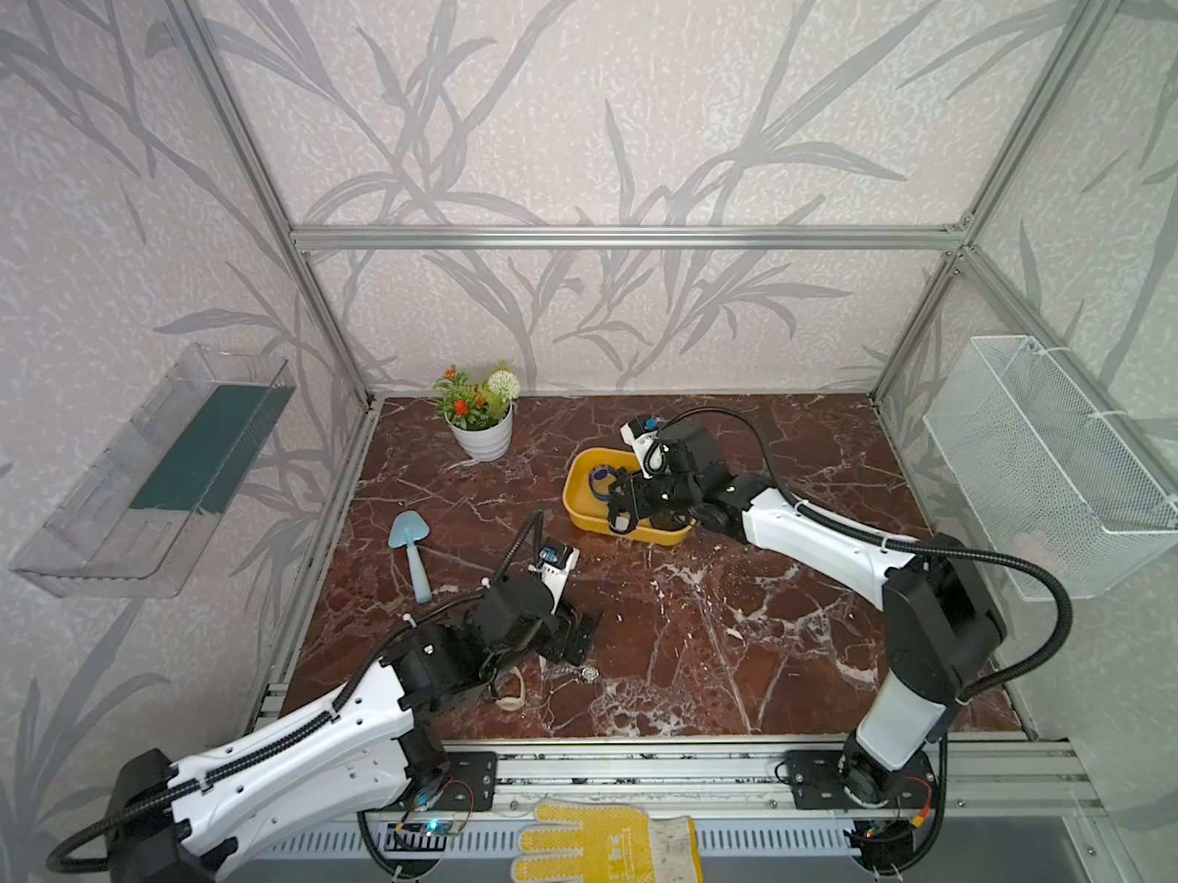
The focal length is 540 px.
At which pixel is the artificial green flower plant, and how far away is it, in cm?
(470, 405), 100.5 cm
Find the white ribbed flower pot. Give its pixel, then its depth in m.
(490, 442), 1.064 m
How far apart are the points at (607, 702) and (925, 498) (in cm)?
77.1
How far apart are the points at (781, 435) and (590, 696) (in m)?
0.665
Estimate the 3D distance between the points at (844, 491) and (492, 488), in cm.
69.5
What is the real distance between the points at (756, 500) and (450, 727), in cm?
56.2
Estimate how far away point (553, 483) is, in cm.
108.2
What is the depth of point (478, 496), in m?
1.064
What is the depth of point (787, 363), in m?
1.223
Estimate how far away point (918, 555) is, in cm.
49.9
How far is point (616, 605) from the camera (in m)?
0.923
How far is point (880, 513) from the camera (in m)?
1.037
